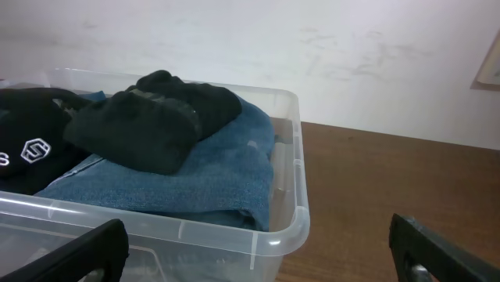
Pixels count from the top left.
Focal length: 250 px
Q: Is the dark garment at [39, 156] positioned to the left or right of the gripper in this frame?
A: Looks like left.
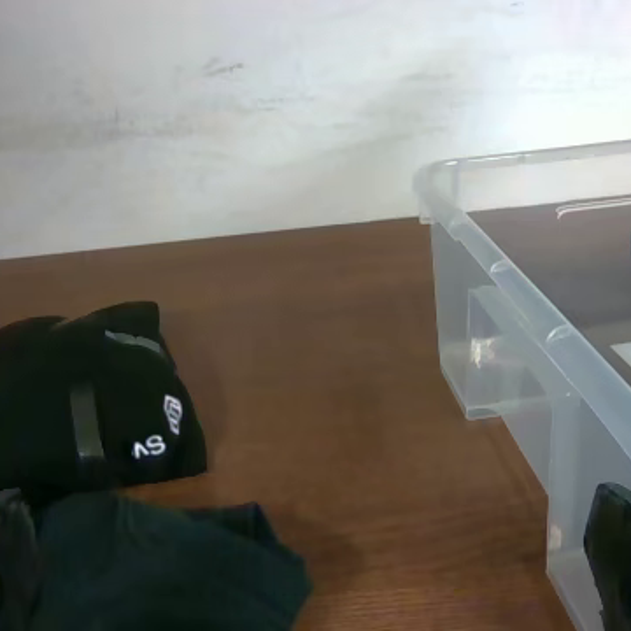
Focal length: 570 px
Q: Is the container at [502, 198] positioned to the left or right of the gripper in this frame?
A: Looks like right.
